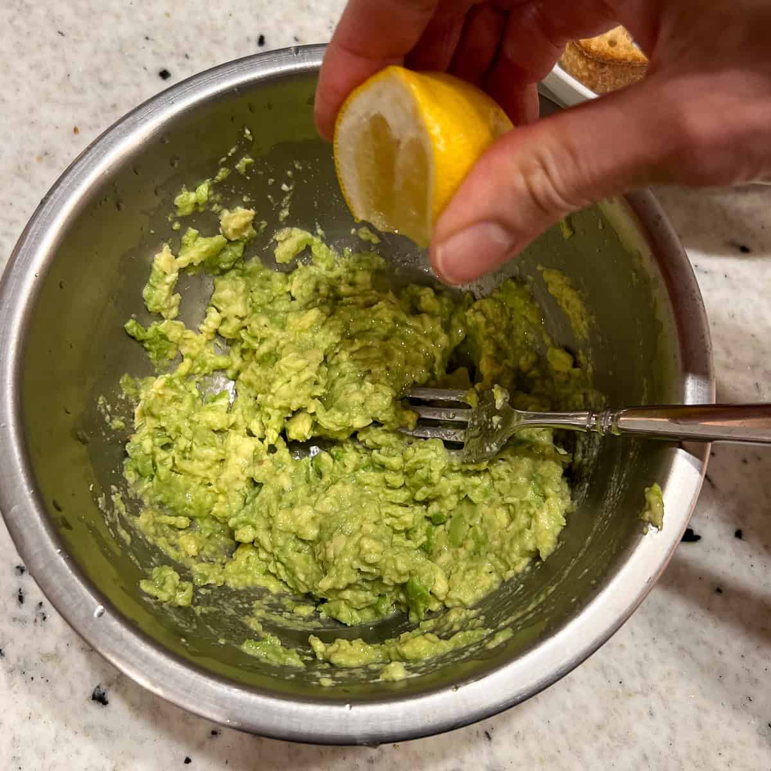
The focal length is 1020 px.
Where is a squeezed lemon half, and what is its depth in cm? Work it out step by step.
Pixel: (411, 146)
Endpoints: (354, 216), (465, 81)
Apparent size = sqrt((465 - 354)^2 + (216 - 81)^2) = 175 px
Actual size ≈ 4.6 cm
Depth = focal length * actual size / apparent size = 1020 * 4.6 / 175 = 26.8 cm
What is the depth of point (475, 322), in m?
0.352
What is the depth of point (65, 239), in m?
0.294
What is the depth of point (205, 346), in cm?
34.9
